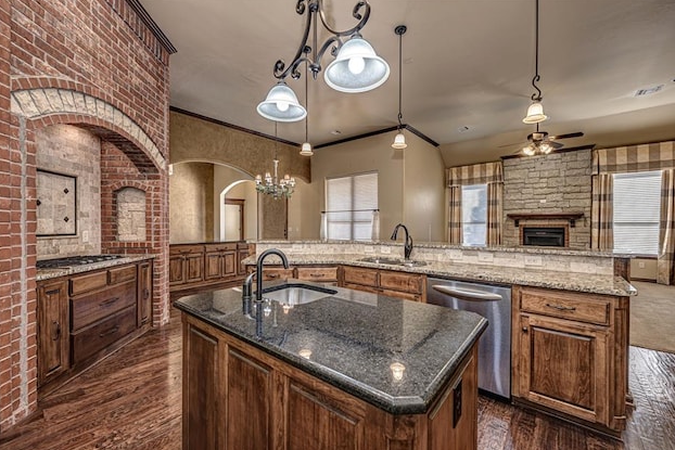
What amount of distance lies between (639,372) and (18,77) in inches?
210

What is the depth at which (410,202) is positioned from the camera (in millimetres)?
6176

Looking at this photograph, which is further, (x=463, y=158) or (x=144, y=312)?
(x=463, y=158)

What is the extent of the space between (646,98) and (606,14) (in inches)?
124

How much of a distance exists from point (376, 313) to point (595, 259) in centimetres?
213

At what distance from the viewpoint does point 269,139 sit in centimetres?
654

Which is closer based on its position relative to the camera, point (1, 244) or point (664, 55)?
point (1, 244)

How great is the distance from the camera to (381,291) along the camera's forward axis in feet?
9.54

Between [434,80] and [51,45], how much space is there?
3.99 meters

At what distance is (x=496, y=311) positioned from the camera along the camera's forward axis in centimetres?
219

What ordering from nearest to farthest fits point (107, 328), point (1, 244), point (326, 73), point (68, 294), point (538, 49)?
point (326, 73), point (1, 244), point (68, 294), point (107, 328), point (538, 49)

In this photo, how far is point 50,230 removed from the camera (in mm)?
2797

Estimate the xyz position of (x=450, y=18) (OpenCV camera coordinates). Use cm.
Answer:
(110, -200, 284)

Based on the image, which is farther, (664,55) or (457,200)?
(457,200)

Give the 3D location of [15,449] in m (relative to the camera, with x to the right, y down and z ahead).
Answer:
(-1.84, 1.29, 1.66)

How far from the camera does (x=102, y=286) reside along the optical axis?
272 centimetres

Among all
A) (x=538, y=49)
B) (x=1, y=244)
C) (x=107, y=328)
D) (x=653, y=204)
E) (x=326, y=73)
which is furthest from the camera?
(x=653, y=204)

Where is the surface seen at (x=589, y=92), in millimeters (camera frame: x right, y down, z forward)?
(3838, -2014, 4461)

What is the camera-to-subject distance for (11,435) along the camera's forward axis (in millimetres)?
1750

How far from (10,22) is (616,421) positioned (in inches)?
175

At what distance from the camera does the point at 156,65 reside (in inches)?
130

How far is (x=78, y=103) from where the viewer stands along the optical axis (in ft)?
7.42

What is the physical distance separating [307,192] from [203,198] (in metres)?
2.77
